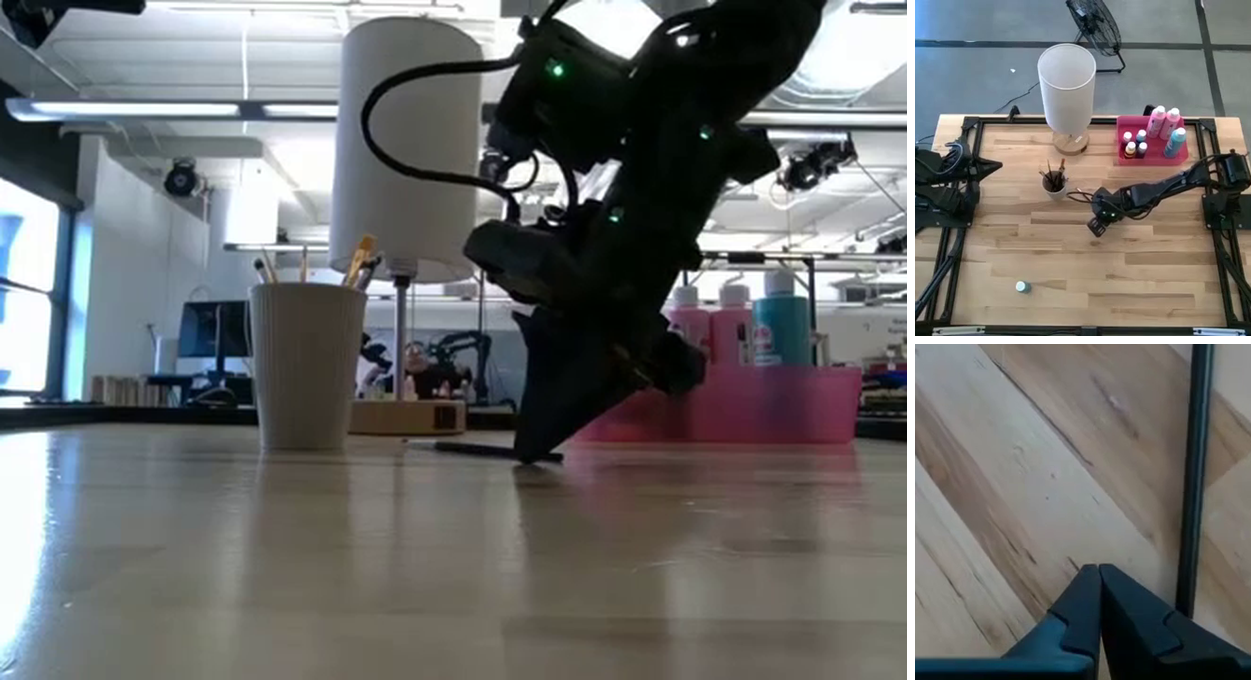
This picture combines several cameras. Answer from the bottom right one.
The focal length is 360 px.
Range to the thin dark paintbrush at pixel [1195, 459] in centimeters? Roughly is fine. Say it as you would aloud. -> ten centimetres
Range to the surface at [1080, 633] in centimeters? Roughly is fine. Say it as you would aloud. -> six centimetres
Range to the surface at [992, 632] in centimeters? Roughly is fine. Say it as you would aloud. -> twelve centimetres
Range to the surface at [1167, 377] in centimeters? Roughly is fine. Say it as you would aloud. -> eleven centimetres
